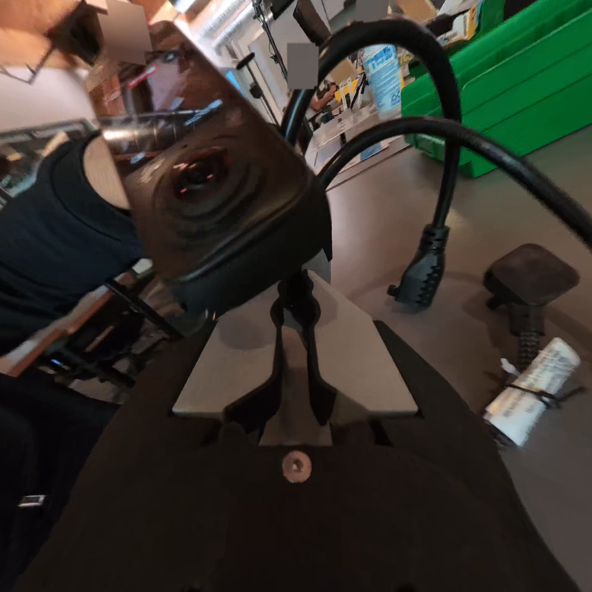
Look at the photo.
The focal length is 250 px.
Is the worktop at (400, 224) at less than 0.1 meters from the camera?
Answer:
no
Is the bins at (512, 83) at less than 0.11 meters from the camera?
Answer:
no
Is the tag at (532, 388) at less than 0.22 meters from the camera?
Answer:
yes
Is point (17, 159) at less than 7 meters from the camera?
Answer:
yes
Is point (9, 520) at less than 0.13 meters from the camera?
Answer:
no
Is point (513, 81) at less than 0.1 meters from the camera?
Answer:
no
